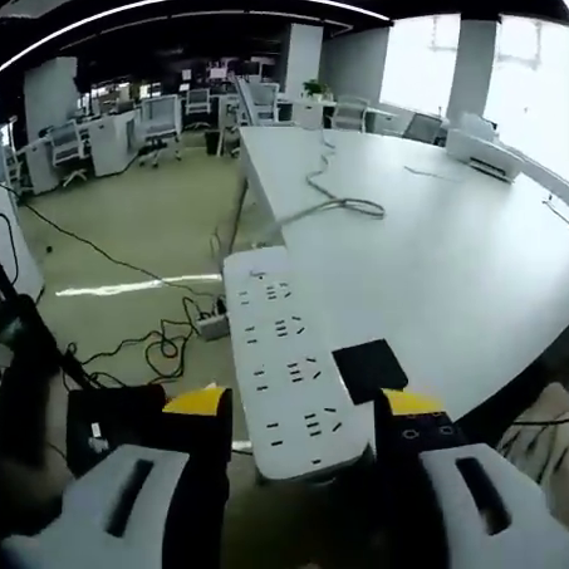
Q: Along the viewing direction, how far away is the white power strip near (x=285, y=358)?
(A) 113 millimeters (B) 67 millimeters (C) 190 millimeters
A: C
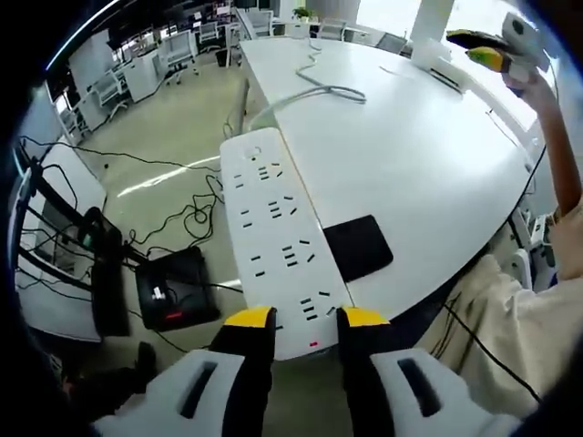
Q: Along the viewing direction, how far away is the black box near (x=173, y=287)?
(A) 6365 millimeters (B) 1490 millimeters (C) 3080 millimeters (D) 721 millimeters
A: D
